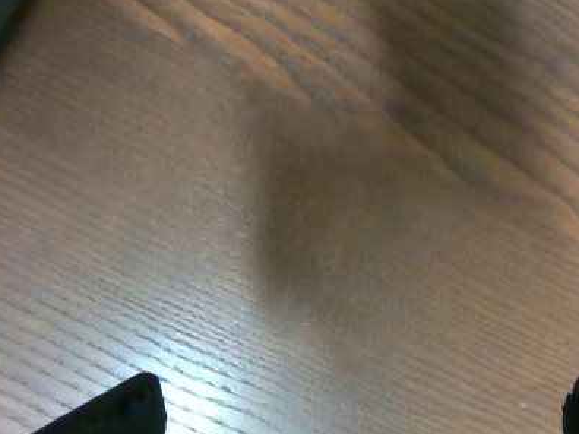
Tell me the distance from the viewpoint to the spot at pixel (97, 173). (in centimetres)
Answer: 21.3 cm.
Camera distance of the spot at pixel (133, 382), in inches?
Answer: 3.7 in.
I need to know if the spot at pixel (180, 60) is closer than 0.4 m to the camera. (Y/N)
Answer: Y.
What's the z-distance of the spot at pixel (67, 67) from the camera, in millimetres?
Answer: 216 mm.
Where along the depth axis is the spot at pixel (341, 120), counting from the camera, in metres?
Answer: 0.214 m.
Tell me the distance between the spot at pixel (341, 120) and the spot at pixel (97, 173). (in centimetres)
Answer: 10.6 cm.
